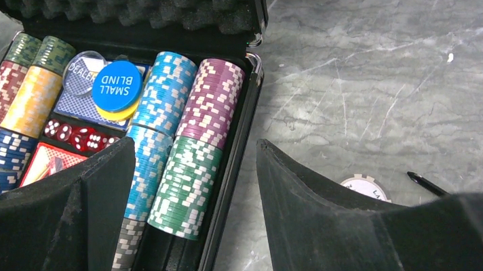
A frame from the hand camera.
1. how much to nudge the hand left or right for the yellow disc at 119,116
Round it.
left by 7cm
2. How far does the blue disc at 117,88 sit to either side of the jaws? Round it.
left by 7cm
